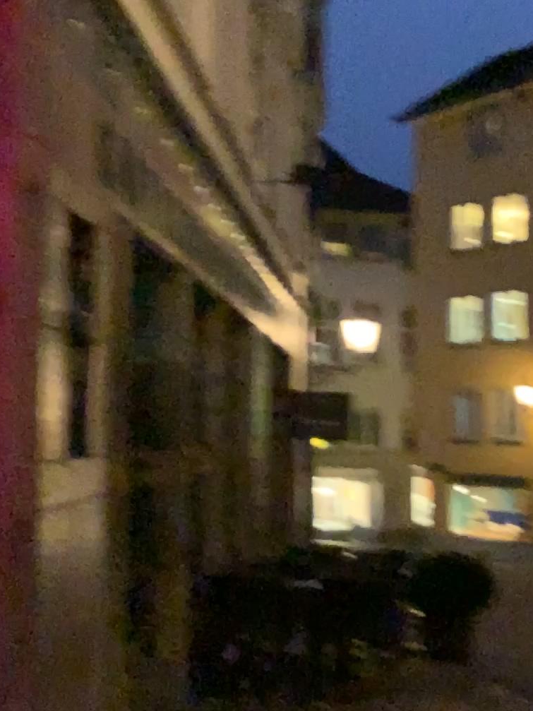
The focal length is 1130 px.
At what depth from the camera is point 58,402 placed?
4099mm

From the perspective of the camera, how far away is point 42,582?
4.04m

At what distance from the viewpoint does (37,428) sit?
13.3 ft

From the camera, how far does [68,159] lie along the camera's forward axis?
4227 millimetres

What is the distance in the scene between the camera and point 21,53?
4.15 m
